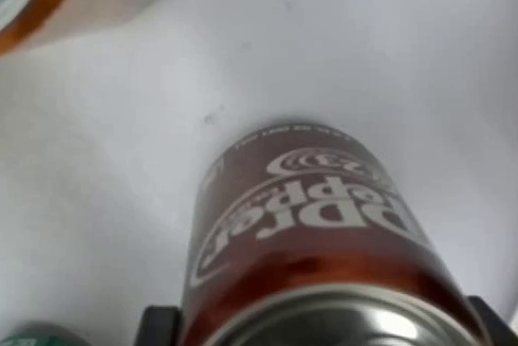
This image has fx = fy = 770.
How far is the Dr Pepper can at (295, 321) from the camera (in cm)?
13.4
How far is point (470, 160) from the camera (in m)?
0.207
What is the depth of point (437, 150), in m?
0.209
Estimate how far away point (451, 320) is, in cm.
12.9
